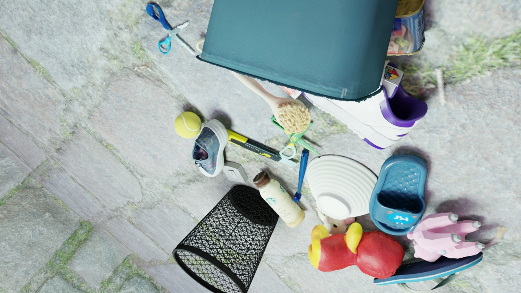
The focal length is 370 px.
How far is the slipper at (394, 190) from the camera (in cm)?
71.3
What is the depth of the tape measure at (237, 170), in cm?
100.0
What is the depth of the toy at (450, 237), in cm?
72.7
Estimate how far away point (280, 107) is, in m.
0.679
